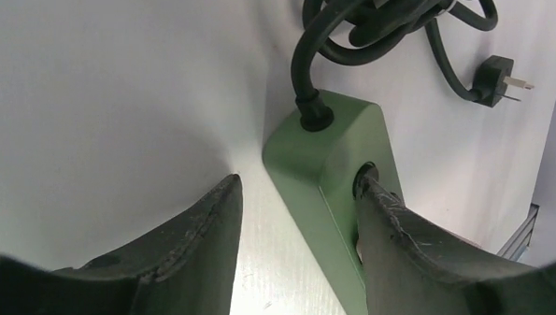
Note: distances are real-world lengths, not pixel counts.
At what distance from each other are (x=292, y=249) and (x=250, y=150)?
62 mm

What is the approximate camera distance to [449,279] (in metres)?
0.05

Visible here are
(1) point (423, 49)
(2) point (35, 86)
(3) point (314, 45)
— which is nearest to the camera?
(2) point (35, 86)

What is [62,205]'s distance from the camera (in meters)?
0.11

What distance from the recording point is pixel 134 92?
4.54 inches

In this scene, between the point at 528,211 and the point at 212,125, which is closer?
the point at 212,125

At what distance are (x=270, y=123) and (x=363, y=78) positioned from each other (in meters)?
0.06

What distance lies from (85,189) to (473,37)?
0.28 m

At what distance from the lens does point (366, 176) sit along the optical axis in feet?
0.53

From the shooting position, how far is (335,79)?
0.18 meters

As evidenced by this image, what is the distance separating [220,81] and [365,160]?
6.7 cm

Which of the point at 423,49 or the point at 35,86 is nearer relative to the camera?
the point at 35,86

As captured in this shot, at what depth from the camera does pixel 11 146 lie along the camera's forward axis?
3.87 inches

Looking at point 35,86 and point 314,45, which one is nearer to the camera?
point 35,86

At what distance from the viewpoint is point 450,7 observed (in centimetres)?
18.8

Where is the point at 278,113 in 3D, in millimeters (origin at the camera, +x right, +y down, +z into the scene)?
(0, -18, 160)

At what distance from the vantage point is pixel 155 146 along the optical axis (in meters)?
0.12

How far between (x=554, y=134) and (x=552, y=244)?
20.0 centimetres

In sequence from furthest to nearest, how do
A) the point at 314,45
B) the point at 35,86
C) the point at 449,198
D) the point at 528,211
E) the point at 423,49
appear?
the point at 528,211
the point at 449,198
the point at 423,49
the point at 314,45
the point at 35,86

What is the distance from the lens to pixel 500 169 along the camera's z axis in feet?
1.45

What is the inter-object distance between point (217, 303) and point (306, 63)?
77mm

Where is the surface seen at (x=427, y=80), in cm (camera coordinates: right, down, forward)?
(9.5, -4.9, 24.8)

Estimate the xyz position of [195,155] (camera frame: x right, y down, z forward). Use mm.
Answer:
(-27, -1, 137)
